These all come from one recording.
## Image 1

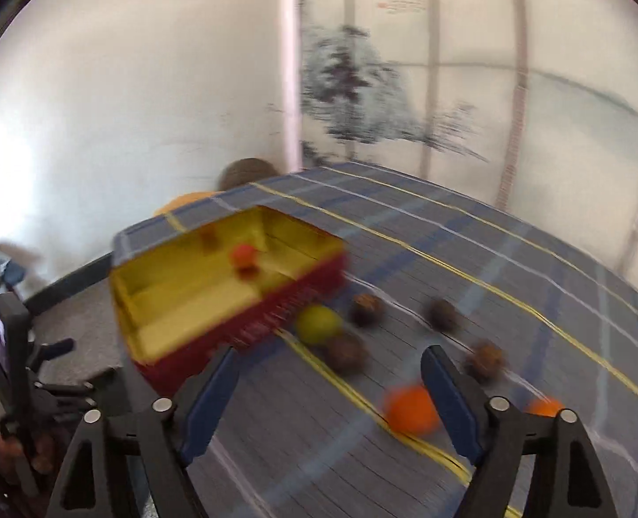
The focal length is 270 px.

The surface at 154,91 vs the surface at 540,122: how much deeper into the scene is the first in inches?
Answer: 23.3 in
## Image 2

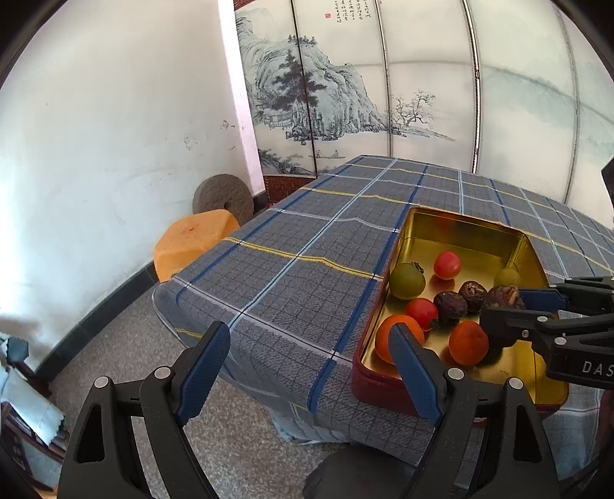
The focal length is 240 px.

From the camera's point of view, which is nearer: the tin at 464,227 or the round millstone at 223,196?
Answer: the tin
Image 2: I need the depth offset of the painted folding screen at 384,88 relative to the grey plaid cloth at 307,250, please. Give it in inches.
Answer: 24.0 in
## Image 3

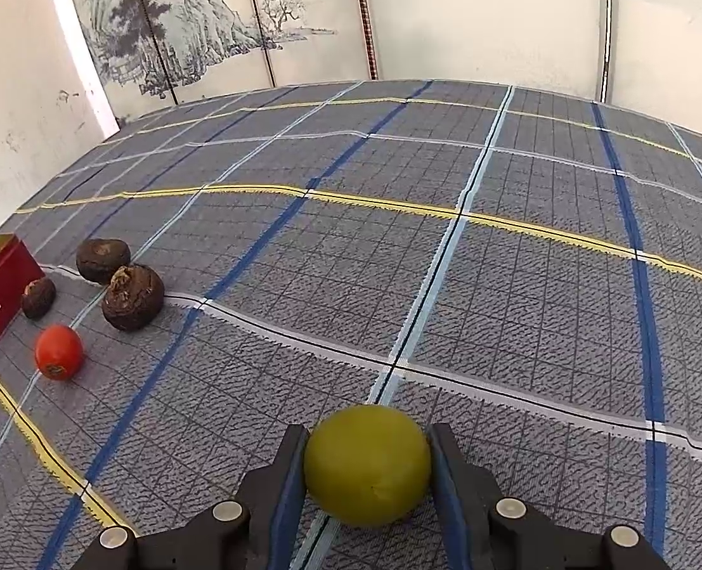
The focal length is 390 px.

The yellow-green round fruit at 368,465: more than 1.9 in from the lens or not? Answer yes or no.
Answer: yes
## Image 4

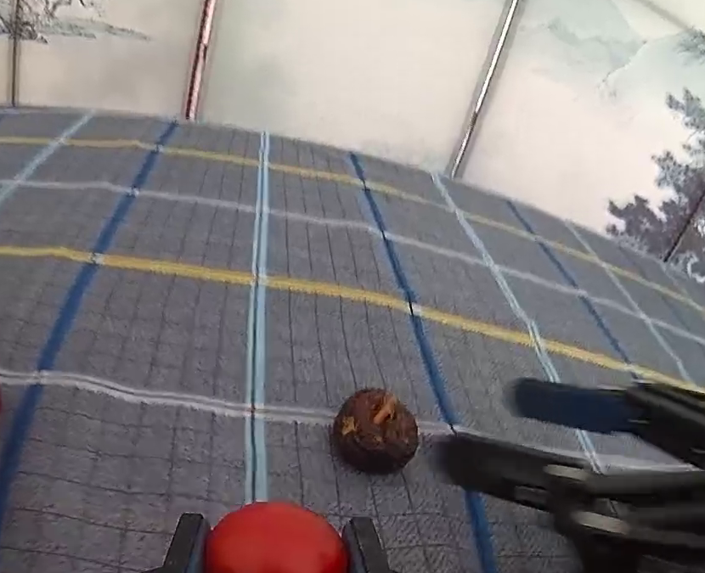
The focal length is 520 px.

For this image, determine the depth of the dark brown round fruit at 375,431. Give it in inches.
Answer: 8.7 in
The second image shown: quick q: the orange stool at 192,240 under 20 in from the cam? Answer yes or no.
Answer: no
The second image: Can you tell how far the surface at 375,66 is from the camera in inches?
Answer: 34.1 in
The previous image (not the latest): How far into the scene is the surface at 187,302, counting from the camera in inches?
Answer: 7.8 in
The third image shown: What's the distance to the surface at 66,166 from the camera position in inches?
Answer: 56.6 in
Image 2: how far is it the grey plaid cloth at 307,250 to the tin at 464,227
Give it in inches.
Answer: 8.5 in
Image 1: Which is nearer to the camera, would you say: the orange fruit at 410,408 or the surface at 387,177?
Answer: the orange fruit at 410,408
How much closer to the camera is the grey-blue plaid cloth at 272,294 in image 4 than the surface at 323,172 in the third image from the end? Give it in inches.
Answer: 44.0 in
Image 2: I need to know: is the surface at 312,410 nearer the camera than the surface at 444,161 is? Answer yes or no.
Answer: yes
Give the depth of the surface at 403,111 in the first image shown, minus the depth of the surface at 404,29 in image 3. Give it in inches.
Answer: 16.9 in
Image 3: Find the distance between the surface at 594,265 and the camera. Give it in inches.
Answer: 6.7 in
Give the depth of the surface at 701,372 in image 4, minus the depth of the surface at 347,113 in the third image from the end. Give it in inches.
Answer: -25.7 in
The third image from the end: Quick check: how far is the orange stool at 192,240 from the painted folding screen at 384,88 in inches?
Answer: 44.7 in
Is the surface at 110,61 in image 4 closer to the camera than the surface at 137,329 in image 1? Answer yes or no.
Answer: no
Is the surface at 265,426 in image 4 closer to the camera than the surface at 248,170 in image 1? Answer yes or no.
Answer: yes
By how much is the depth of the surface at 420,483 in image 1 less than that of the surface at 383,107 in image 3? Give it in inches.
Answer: 10.4 in
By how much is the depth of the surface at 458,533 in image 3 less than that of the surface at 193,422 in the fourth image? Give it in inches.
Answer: 5.9 in
